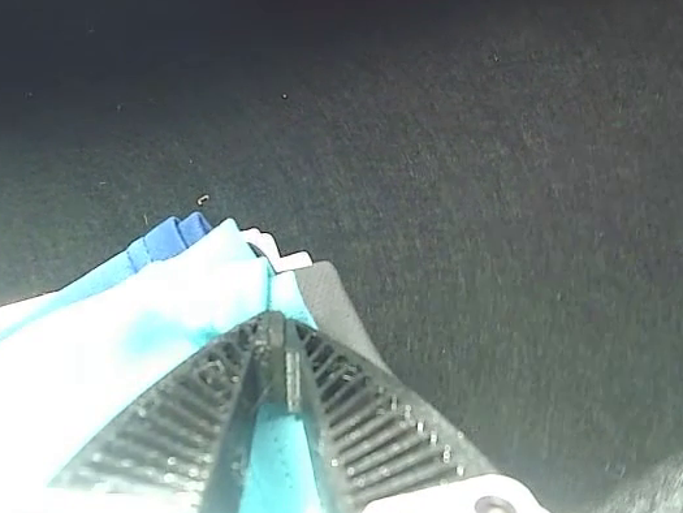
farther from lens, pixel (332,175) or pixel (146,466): pixel (332,175)
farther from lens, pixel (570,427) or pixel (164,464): pixel (570,427)
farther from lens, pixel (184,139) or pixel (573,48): pixel (573,48)
